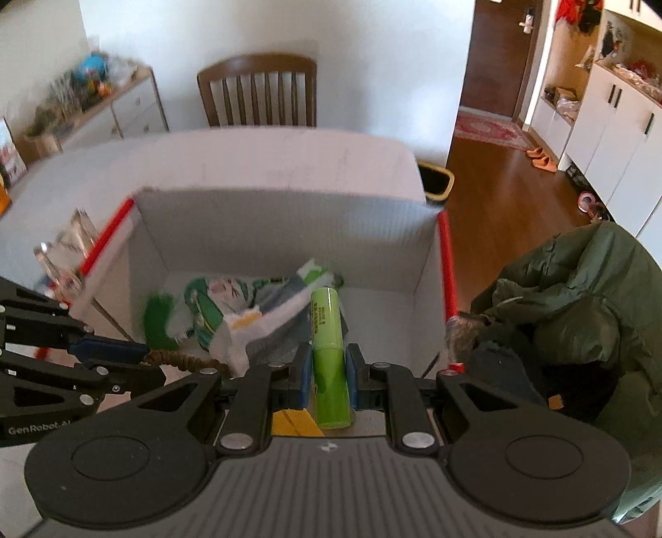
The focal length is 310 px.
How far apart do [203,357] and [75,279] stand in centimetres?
20.6

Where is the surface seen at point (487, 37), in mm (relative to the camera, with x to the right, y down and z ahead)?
(1325, -1990, 1740)

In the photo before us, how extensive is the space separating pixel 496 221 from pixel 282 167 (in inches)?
56.10

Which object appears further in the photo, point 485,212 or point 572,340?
point 485,212

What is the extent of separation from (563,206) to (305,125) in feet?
5.632

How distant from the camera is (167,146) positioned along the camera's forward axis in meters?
0.515

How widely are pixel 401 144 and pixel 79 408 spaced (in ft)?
1.756

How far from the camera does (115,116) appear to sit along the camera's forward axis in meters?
0.840

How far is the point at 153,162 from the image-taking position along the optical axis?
1.584 feet

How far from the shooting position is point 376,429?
223 mm

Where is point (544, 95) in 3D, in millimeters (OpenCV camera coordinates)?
(1853, -1550, 1831)

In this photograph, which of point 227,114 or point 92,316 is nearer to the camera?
point 92,316

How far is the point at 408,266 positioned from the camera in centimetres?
27.0

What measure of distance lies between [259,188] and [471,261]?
1.287m

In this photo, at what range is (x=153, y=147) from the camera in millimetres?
519

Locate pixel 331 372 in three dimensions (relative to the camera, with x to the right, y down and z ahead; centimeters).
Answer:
(0.1, 4.3, 13.3)

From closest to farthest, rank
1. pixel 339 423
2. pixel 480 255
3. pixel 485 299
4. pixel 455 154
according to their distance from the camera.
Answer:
pixel 339 423 → pixel 485 299 → pixel 480 255 → pixel 455 154

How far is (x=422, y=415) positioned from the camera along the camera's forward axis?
6.5cm

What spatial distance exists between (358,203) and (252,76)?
1036 millimetres

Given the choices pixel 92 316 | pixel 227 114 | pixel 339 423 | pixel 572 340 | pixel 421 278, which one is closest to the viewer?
pixel 339 423

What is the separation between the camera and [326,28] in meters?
0.852

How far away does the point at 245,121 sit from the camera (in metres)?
1.096

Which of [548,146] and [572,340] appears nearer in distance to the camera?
[572,340]
